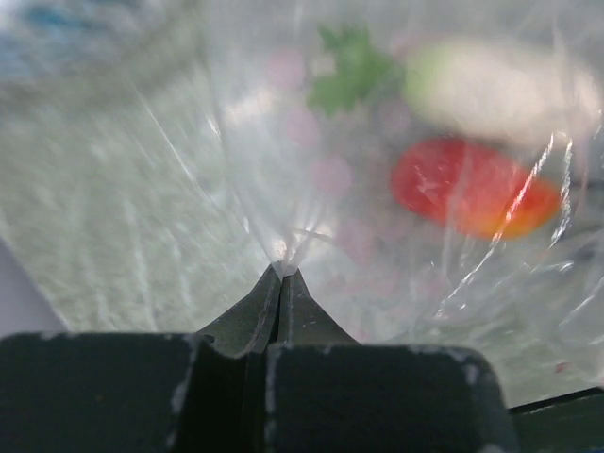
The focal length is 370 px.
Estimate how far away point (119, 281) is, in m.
0.33
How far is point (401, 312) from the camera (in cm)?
31.4
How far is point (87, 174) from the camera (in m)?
0.30
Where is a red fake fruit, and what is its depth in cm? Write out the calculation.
Pixel: (458, 183)
Opposite edges: (401, 158), (545, 221)
Size in pixels = √((545 − 401)² + (221 − 158)²) = 157 px
True size ≈ 11.7 cm
Depth = focal length × true size ÷ size in pixels = 370 × 11.7 ÷ 157 = 27.6 cm
